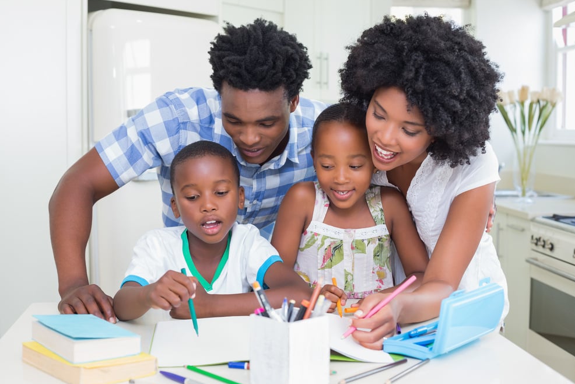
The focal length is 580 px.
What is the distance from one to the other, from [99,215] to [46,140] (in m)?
0.39

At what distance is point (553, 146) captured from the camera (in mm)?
3507

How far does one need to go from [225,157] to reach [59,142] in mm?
1405

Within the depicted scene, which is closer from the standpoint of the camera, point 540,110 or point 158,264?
point 158,264

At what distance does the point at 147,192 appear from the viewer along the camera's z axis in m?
2.64

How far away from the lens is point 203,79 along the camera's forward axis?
2739mm

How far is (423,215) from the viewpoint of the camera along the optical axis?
133 cm

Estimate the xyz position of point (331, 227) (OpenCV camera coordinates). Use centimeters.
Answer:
(11, 9, 142)

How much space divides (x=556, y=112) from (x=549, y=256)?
1.49 metres

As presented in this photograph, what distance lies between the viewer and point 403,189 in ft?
4.71

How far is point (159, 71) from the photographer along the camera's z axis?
2.63 meters

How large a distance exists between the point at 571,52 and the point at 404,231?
9.42 feet

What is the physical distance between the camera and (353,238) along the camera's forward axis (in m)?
1.40

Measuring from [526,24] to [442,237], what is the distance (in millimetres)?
3145

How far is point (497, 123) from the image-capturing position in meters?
3.85

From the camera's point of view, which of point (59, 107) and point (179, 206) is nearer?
point (179, 206)

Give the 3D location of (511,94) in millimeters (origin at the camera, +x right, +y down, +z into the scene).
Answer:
(1287, -557, 3331)

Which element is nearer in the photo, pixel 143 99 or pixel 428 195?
pixel 428 195

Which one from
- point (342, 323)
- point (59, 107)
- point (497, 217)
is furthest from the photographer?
point (497, 217)

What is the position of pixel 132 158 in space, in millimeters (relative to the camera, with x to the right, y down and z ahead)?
(-396, -85, 1478)

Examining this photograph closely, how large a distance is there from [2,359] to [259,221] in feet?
3.02

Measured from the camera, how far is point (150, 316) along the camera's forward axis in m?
1.12

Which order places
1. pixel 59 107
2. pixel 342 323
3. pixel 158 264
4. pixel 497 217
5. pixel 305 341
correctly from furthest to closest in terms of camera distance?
1. pixel 497 217
2. pixel 59 107
3. pixel 158 264
4. pixel 342 323
5. pixel 305 341
